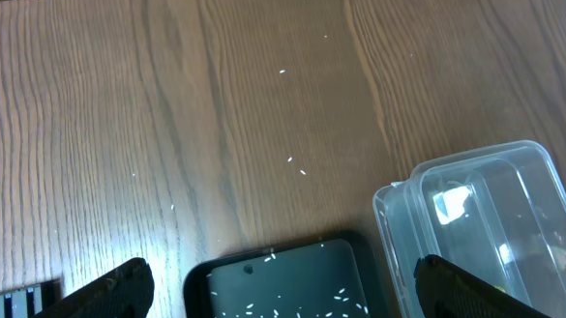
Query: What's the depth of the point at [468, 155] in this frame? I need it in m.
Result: approximately 0.271 m
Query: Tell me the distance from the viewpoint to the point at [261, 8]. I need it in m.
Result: approximately 0.406 m
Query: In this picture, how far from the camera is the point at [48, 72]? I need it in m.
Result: approximately 0.364 m
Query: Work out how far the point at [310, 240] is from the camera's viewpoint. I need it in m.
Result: approximately 0.342 m
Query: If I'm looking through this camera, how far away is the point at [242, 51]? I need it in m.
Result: approximately 0.389 m
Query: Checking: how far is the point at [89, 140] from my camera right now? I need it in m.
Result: approximately 0.349 m
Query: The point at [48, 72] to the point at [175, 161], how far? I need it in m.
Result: approximately 0.186 m
